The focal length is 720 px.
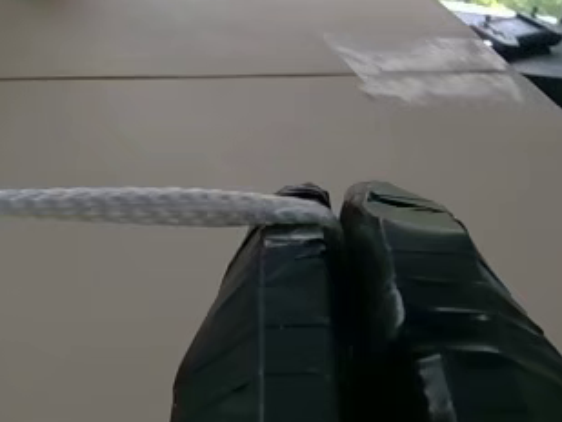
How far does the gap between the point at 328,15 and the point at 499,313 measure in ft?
0.934

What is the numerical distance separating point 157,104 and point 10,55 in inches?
2.08

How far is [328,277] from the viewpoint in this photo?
7.3 cm

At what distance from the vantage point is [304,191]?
0.089 metres

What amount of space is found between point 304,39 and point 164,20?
0.062 meters

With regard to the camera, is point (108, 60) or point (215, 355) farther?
point (108, 60)

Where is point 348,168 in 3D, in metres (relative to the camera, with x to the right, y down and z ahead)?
(0.023, -0.015, 0.246)

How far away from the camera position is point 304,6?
0.333 meters

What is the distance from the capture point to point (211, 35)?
287mm

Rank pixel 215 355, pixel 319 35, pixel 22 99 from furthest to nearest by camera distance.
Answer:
pixel 319 35 → pixel 22 99 → pixel 215 355

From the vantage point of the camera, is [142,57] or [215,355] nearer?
[215,355]

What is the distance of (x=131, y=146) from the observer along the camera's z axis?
8.63 inches

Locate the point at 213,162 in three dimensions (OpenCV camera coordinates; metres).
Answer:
(-0.021, -0.015, 0.225)

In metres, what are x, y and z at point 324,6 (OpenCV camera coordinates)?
(0.021, -0.098, 0.340)

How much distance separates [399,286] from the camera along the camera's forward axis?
69 millimetres

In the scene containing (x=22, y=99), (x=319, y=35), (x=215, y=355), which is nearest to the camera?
(x=215, y=355)

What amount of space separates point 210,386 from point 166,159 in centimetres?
16.2

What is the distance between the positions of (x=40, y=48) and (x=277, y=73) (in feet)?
0.294

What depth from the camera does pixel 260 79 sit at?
27.2 centimetres

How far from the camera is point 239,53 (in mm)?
282

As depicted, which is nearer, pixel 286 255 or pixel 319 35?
pixel 286 255

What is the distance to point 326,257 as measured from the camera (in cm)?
7.7

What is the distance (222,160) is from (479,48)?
0.609 feet
